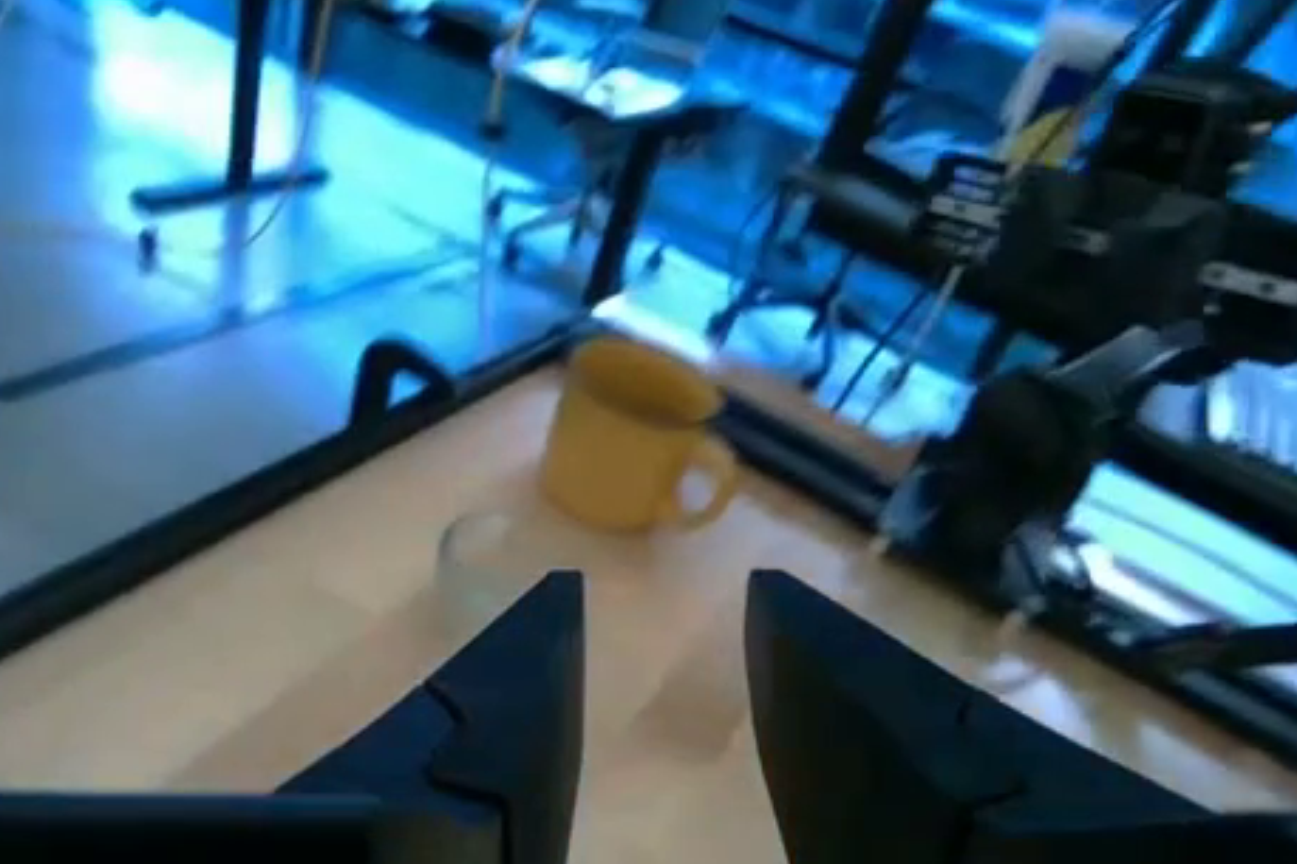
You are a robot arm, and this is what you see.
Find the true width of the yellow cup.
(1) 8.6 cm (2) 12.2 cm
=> 2
